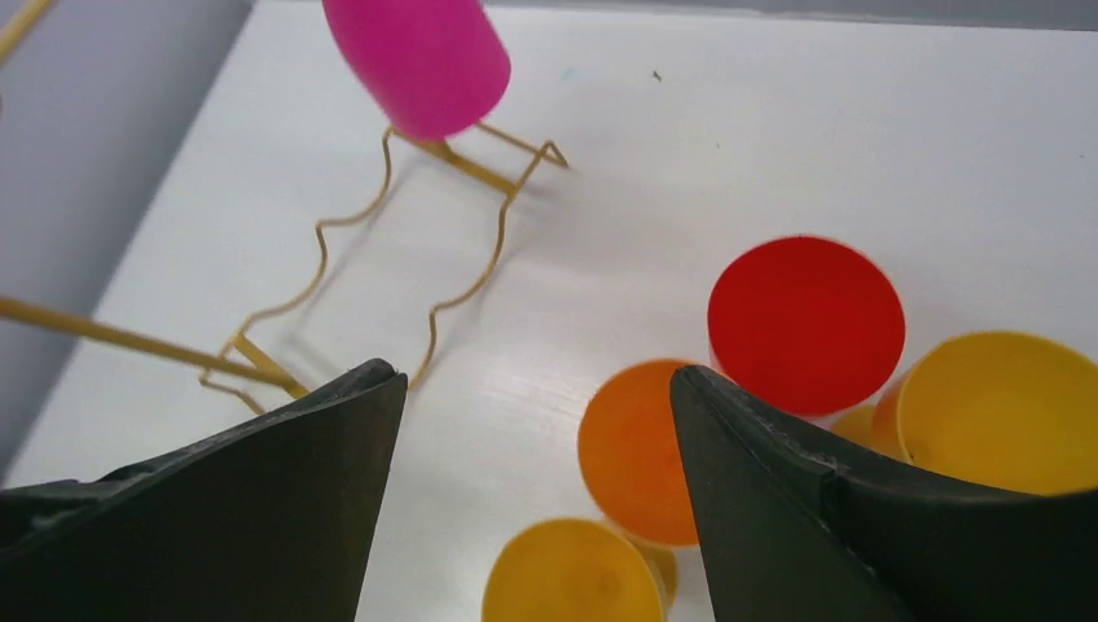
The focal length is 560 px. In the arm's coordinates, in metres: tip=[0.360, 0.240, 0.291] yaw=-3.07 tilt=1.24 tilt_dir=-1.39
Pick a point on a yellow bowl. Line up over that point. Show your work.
Yellow bowl: pixel (985, 415)
Where the gripper would land: (622, 439)
Offset right in the picture ≈ 0.165 m
Offset up in the picture ≈ 0.008 m
Picture right, in the arm's axes = (cos(yaw), sin(yaw)) = (cos(-3.07), sin(-3.07)) = (-0.997, -0.072)
Picture up, in the arm's axes = (-sin(yaw), cos(yaw)) = (0.072, -0.997)
Move = offset right · picture right + offset up · picture up = 0.165 · (-0.997, -0.072) + 0.008 · (0.072, -0.997) = (-0.164, -0.020) m
New position = tip + move = (0.360, 0.240) + (-0.164, -0.020) = (0.196, 0.220) m
Length of the move = √((-0.164)² + (-0.020)²) = 0.165 m
Lined up before moving (within 0.02 m)? 0.165 ≥ 0.02, so no
